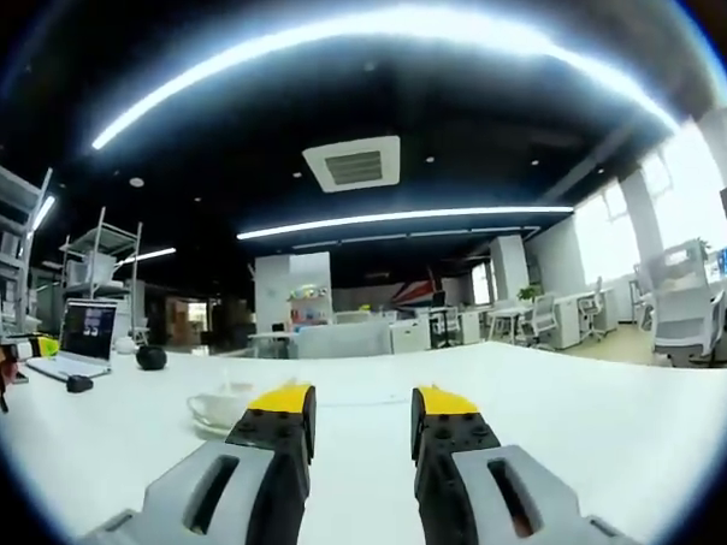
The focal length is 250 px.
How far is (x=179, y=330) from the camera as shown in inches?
168.07

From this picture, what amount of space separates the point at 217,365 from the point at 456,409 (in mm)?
1075

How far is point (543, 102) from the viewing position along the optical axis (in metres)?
1.609

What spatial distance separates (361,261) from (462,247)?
90.58 inches

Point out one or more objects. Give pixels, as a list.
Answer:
- laptop (81, 339)

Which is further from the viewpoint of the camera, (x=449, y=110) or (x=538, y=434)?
(x=449, y=110)

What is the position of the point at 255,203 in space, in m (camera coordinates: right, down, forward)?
(-1.522, -0.967, 3.281)

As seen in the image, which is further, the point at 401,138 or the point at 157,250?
the point at 157,250

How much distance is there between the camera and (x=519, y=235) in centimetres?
529.3

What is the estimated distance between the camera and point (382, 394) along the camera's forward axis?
1.723 feet

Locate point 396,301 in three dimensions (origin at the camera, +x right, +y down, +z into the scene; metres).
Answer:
(0.665, 0.581, 5.072)

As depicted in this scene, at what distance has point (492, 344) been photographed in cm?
92.5

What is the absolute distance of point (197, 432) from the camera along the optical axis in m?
0.282

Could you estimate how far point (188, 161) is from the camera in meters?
2.121

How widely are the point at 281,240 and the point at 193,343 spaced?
9.742 ft

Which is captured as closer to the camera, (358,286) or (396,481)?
(396,481)

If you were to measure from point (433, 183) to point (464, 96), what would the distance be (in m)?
1.504

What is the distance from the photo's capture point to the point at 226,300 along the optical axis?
5.051 metres
